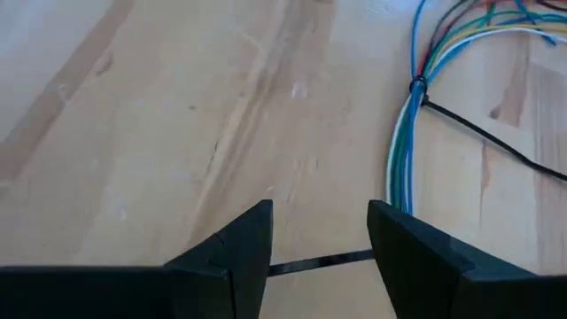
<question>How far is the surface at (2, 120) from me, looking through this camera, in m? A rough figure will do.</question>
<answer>0.16 metres</answer>
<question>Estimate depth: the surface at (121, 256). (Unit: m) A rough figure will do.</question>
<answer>0.15 metres</answer>
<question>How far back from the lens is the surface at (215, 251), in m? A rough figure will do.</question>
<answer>0.07 metres</answer>
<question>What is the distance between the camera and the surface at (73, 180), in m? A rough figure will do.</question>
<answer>0.15 metres</answer>
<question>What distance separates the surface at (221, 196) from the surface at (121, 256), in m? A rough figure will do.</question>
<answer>0.06 metres</answer>
